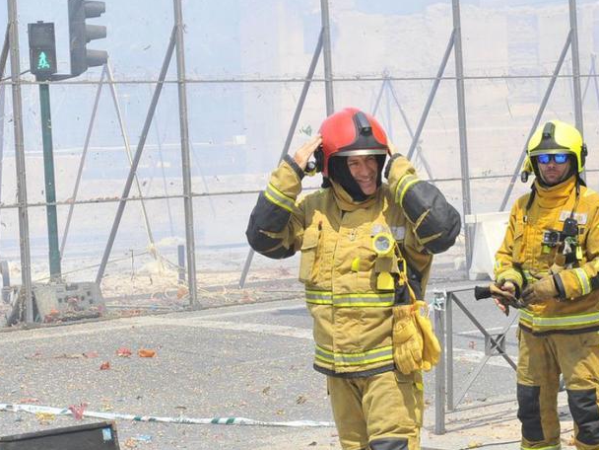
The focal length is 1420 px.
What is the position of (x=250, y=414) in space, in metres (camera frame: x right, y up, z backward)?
(-0.37, -1.43, -10.66)

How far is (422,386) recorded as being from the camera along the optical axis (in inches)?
222

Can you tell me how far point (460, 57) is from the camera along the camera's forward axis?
22.1 m

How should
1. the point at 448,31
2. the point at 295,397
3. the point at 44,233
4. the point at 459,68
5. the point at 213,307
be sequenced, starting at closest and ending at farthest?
the point at 295,397
the point at 213,307
the point at 459,68
the point at 44,233
the point at 448,31

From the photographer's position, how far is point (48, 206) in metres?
17.5

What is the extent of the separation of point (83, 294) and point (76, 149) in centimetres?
1085

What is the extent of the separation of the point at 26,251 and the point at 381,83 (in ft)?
46.8

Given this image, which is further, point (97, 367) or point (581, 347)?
point (97, 367)

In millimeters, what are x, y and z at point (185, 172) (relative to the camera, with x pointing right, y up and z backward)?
(-1489, 691, -18492)

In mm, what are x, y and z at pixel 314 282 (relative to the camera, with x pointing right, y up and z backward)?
(60, -229, -5642)

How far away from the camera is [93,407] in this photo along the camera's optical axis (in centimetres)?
1107

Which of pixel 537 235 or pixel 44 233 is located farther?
pixel 44 233

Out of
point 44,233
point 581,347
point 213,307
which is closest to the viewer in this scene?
point 581,347

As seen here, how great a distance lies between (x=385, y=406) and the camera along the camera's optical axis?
218 inches

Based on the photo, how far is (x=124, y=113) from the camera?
27047 mm

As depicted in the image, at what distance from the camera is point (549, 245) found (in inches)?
286

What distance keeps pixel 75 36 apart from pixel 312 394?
814 centimetres

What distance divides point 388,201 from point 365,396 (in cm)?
77

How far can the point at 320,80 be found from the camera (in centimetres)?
2002

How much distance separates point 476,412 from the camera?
10254 millimetres

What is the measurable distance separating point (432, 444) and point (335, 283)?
3.78m

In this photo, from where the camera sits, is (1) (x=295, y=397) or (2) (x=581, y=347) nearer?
(2) (x=581, y=347)

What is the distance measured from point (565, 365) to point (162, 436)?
3570 millimetres
